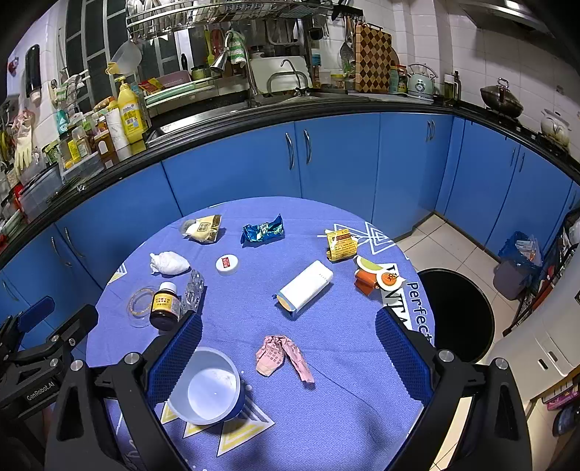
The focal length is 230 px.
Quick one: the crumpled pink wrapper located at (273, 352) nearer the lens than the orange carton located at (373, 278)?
yes

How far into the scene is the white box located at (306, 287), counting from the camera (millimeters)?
around 290mm

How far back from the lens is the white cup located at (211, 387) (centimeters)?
around 20.8cm

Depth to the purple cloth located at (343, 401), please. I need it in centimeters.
around 19.0cm

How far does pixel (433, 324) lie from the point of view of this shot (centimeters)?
around 24.6cm

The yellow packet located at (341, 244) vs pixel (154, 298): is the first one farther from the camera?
yes

